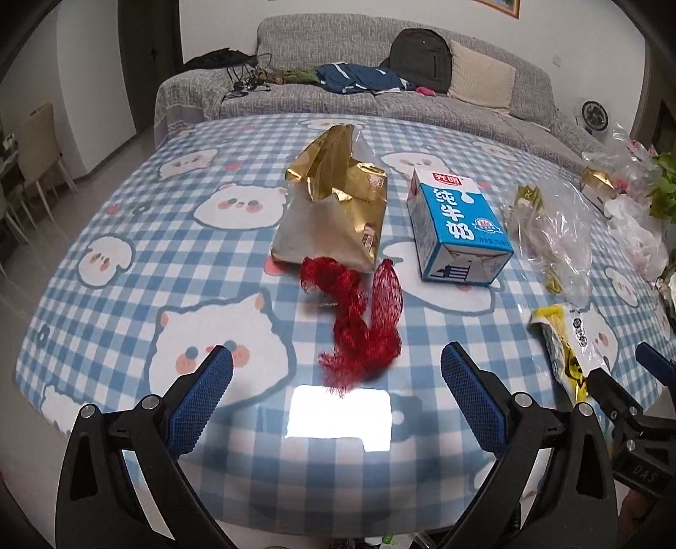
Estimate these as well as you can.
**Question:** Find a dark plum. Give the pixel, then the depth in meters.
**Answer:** This image doesn't seem to have a dark plum in it.

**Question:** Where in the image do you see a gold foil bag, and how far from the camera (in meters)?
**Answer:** (333, 210), 0.15 m

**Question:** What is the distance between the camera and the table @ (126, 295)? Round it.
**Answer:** Maybe 0.17 m.

